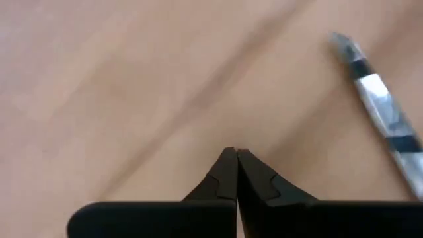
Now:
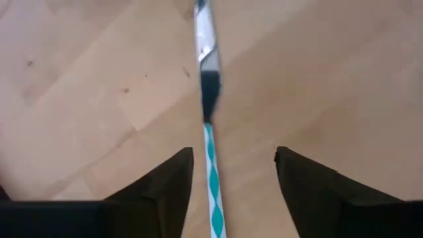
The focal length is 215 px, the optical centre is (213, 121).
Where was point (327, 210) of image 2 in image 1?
on the gripper
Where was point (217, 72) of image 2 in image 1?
out of view
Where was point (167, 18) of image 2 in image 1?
out of view
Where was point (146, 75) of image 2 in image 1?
out of view
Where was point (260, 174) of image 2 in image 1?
out of view
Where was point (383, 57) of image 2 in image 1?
out of view
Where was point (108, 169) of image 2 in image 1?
out of view
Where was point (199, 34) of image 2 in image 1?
out of view
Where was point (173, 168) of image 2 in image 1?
on the gripper
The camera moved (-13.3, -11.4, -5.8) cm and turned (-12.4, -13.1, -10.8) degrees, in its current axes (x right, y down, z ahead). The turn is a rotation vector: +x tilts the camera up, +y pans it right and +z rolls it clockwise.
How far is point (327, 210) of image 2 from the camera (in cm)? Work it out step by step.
In image 1: it moves with the camera, so can't triangulate
Estimated depth ≈ 6.2 cm
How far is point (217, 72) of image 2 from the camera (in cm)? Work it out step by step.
In image 1: out of view, so can't triangulate
Estimated depth ≈ 17.9 cm
